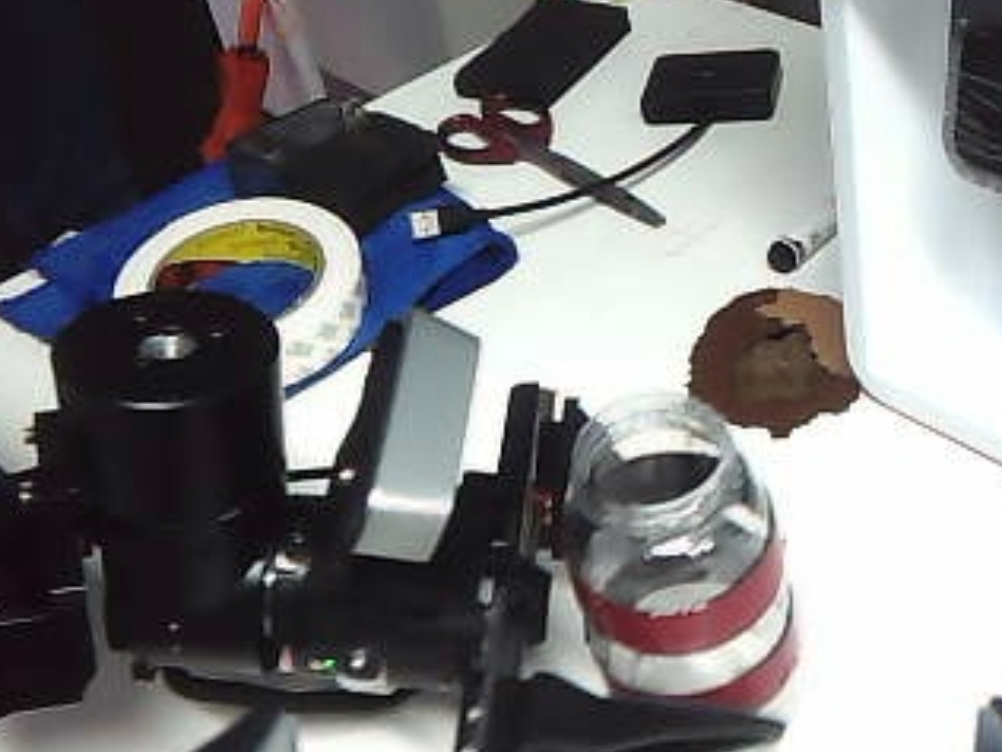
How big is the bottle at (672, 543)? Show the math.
Physical size ≈ 9.6 cm
Edge pixels: (645, 399), (701, 699)
Apparent size = √((701 − 645)² + (699 − 399)²) = 305 px
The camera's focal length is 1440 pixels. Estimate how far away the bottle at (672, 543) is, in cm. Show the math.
Depth = focal length × physical size / apparent size = 1440 × 9.6 / 305 = 45.3 cm
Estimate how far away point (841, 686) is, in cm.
48.9
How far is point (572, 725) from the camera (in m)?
0.416
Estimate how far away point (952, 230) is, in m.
0.556
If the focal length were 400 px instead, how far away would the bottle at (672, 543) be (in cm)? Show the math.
Depth = focal length × physical size / apparent size = 400 × 9.6 / 305 = 12.6 cm
